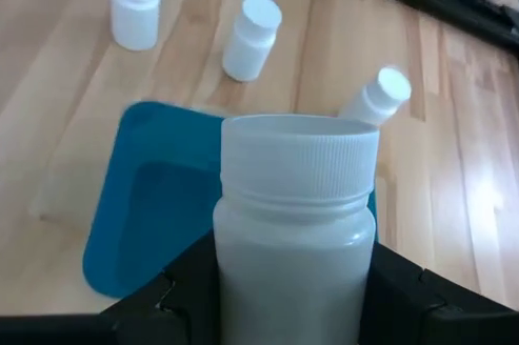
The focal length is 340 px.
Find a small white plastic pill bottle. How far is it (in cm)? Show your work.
Location: (297, 267)
Endpoints: (216, 246), (372, 246)
Apparent size = 372 − 216 = 156 px
Real size ≈ 3.4 cm
Depth = focal length × real size / apparent size = 340 × 3.4 / 156 = 7.4 cm
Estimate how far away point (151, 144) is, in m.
0.267
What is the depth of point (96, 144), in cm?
27.5
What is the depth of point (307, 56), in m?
0.389
